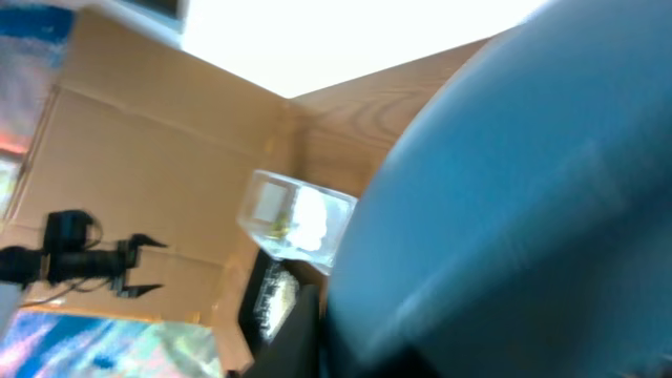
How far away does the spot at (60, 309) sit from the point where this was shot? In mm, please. 970 millimeters
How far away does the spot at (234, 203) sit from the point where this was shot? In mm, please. 1133 millimeters
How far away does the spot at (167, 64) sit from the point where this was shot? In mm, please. 985 millimeters
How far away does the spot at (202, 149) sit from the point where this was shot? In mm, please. 1062 millimeters
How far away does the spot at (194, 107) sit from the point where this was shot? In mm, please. 1036 millimeters
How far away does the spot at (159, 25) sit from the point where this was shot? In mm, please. 940 millimeters
